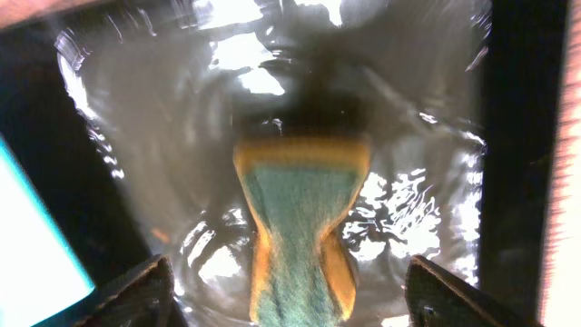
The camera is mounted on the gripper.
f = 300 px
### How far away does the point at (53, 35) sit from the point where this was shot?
About 12.4 centimetres.

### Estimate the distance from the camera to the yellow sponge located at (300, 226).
Roughly 12.6 centimetres from the viewpoint.

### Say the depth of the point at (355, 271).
It's 16.8 centimetres away.

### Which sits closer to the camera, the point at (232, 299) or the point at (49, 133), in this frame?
The point at (49, 133) is nearer the lens.

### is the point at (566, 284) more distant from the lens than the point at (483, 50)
yes

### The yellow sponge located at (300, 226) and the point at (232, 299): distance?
That's roughly 8.8 centimetres.

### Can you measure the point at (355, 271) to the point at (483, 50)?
My estimate is 12.6 centimetres.

